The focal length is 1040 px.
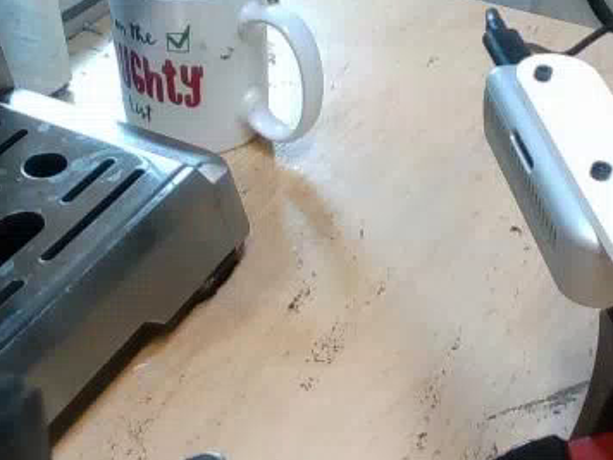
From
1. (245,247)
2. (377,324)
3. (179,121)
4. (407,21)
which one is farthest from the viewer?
(407,21)

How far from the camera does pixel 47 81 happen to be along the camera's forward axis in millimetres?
603

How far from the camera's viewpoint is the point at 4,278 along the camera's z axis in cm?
40.5

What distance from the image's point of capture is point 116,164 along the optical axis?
1.506ft

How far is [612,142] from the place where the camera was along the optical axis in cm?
29.9

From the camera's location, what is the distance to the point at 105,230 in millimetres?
425

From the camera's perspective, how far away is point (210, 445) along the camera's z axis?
1.356 feet

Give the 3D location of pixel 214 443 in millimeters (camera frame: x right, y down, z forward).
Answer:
(-36, 84, 414)

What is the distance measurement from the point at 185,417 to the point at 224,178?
0.352 ft

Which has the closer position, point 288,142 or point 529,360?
point 529,360

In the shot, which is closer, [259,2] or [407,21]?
[259,2]

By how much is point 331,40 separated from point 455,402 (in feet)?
0.993

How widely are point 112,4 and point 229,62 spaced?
0.064m

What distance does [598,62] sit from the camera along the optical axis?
0.634 metres

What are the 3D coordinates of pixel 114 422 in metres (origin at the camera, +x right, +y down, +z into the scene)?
(-0.077, 0.077, 0.422)

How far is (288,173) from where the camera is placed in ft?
1.807

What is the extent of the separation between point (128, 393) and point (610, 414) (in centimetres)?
19.8
